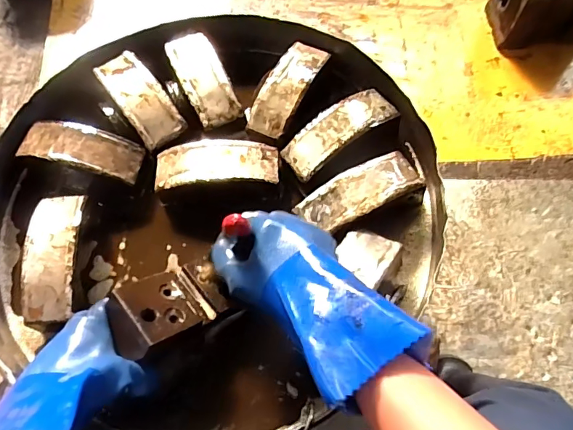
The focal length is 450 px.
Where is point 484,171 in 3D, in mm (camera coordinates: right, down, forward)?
(415, -91, 945)

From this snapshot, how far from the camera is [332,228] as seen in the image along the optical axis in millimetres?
537

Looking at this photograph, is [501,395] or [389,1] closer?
[501,395]

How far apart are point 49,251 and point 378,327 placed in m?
0.395

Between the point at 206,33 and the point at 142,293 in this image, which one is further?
the point at 206,33

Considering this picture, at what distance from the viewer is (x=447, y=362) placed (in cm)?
76.0

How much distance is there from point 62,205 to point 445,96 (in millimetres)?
896

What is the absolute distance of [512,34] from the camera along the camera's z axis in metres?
1.111

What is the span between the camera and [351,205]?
0.537 meters

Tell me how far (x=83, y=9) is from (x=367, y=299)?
4.355 ft

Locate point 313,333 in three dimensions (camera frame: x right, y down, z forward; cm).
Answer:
(2.0, 8.7, 33.0)

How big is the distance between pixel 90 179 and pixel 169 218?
0.112 metres

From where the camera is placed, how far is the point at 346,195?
21.35 inches

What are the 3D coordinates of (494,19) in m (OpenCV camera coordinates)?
(0.531, -0.498, 1.149)

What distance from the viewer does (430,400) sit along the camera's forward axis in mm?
314

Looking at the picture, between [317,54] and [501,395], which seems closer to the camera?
[501,395]

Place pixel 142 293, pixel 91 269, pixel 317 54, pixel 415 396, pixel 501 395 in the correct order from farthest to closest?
1. pixel 317 54
2. pixel 91 269
3. pixel 142 293
4. pixel 501 395
5. pixel 415 396

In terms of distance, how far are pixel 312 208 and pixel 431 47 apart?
2.699 feet

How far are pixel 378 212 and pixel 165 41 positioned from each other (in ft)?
1.326

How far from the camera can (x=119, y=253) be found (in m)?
0.588

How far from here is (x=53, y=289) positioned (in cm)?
50.8

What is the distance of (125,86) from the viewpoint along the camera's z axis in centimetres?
62.3

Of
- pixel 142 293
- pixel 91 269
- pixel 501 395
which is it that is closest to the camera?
pixel 501 395
